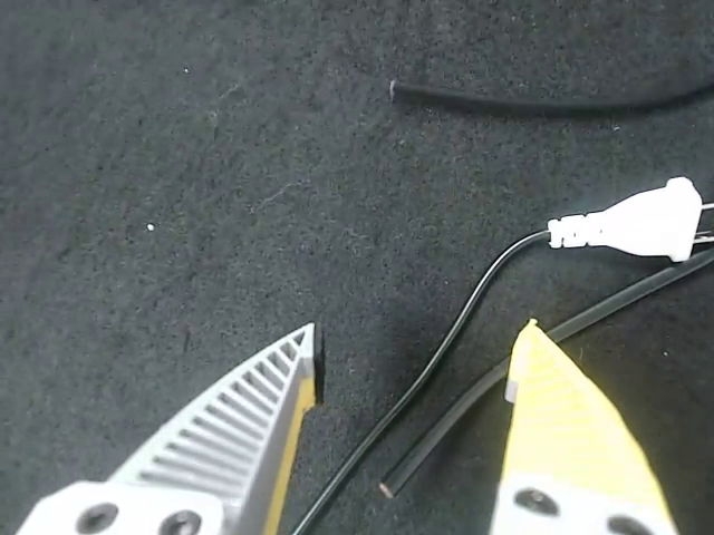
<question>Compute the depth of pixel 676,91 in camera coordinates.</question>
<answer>It's about 16.7 cm away.</answer>
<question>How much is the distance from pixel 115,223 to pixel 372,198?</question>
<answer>Around 8.6 cm.</answer>
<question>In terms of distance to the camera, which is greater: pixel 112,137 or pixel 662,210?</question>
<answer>Pixel 112,137 is the more distant one.</answer>
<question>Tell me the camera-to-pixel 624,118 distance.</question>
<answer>Approximately 16.7 cm.</answer>
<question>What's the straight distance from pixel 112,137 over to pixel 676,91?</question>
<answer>~18.9 cm</answer>
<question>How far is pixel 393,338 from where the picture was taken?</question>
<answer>It's roughly 16.1 cm from the lens.</answer>
